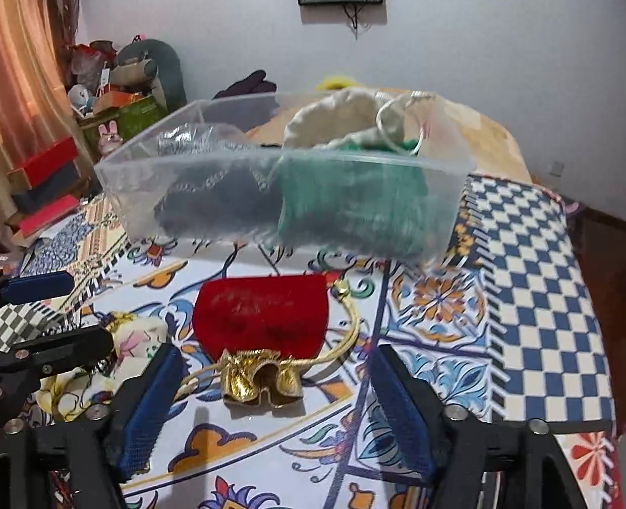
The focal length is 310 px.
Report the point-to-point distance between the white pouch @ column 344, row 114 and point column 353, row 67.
142.7 centimetres
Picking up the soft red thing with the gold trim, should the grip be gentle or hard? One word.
Gentle
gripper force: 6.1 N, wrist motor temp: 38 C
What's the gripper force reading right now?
The gripper force reads 6.1 N.
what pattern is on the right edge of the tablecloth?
blue and white checks
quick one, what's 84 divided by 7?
84 divided by 7 is 12.
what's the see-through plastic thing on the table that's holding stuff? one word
Bin
